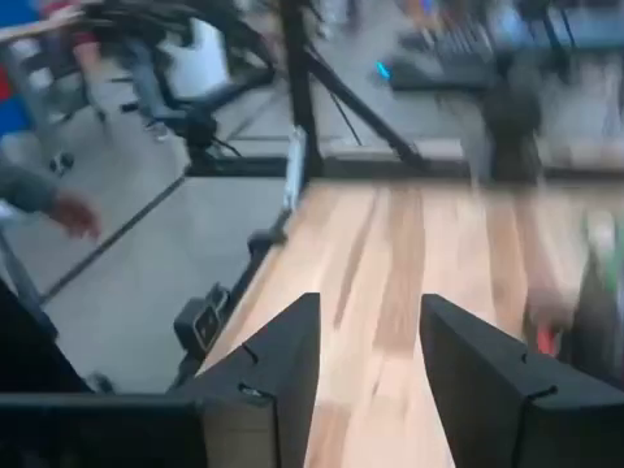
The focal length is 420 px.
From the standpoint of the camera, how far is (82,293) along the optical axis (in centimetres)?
179.6

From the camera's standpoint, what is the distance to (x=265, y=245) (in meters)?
0.66

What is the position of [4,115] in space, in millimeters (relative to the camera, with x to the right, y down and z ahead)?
(-1662, -643, 2349)

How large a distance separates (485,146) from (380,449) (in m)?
0.64

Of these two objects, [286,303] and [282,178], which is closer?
[286,303]

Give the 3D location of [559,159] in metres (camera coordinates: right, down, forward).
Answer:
(0.470, -0.142, 0.776)

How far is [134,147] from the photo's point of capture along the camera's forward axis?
3.25 meters

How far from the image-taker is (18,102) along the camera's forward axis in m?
2.42

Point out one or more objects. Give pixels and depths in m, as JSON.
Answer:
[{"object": "organizer", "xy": [623, 312], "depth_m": 0.365}]

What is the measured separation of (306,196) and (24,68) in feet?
7.98

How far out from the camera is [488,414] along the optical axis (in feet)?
0.23

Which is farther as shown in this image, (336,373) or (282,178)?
(282,178)

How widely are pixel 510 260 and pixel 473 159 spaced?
0.930 ft

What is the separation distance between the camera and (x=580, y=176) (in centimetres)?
72.0

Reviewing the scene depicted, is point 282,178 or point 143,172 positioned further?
point 143,172

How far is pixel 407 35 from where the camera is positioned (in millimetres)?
1424

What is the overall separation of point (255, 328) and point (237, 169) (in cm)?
44.4

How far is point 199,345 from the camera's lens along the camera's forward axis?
1.568 feet
